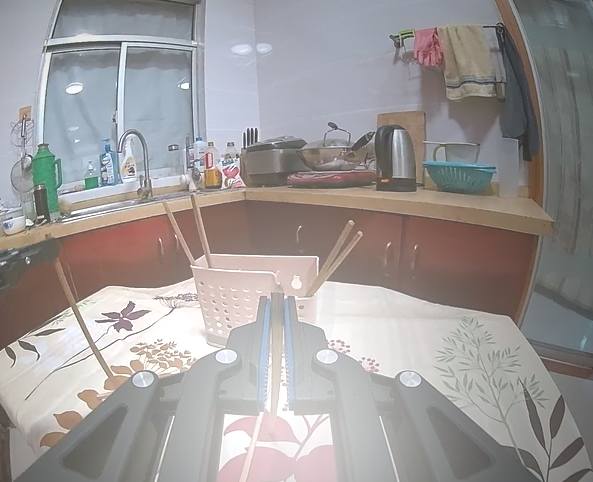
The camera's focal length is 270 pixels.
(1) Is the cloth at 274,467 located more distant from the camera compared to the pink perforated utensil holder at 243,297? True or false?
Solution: false
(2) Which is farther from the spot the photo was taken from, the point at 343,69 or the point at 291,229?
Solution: point at 343,69
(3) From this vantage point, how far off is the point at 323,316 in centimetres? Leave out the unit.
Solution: 50.5
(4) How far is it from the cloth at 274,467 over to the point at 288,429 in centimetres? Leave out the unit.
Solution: 5.6
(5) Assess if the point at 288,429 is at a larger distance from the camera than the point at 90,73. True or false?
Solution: false
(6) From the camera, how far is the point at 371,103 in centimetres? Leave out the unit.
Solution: 119.7
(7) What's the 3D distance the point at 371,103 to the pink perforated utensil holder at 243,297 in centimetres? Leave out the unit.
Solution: 123.5
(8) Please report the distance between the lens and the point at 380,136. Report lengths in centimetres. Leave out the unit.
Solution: 79.3
